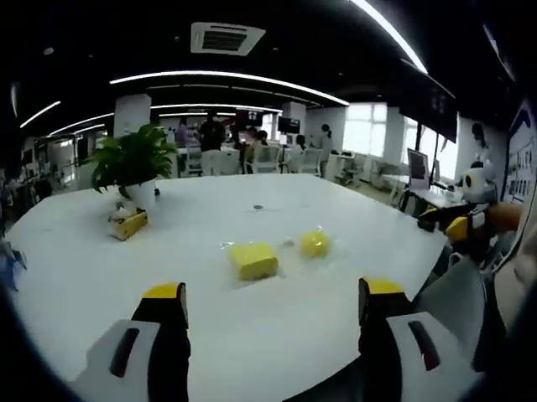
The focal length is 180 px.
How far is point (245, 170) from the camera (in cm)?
330.5
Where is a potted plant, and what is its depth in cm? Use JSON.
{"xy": [131, 161], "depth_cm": 43.0}
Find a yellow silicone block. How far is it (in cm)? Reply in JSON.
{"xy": [254, 259], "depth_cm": 34.9}
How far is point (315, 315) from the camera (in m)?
0.262
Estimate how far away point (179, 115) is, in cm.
505.8
